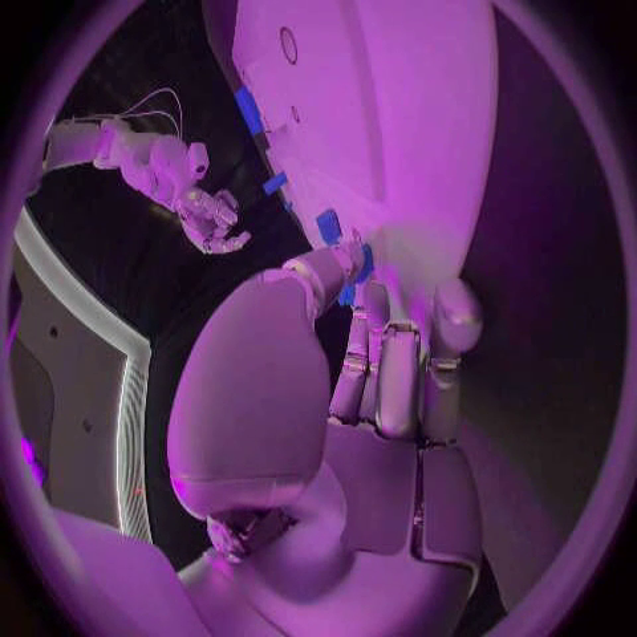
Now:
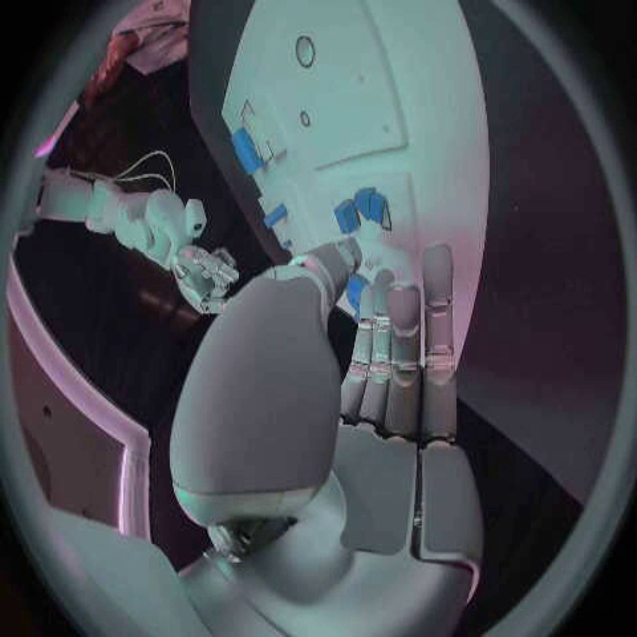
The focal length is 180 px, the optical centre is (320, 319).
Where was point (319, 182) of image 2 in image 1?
[311, 175]
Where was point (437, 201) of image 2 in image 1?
[407, 266]
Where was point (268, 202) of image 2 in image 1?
[275, 160]
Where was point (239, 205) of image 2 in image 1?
[253, 140]
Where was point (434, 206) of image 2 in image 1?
[404, 268]
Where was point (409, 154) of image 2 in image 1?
[388, 208]
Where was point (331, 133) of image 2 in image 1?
[318, 142]
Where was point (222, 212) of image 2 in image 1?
[235, 145]
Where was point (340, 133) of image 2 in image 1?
[326, 148]
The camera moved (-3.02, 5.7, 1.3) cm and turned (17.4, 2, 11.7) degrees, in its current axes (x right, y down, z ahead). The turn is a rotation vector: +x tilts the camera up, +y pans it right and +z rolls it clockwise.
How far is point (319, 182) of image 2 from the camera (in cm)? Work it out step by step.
Match in image 1: (311, 175)
Lens distortion: too large to triangulate
Depth by eye ≈ 16.6 cm
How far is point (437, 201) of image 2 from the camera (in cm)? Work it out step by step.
Match in image 1: (407, 266)
Lens distortion: too large to triangulate
Depth by eye ≈ 9.2 cm
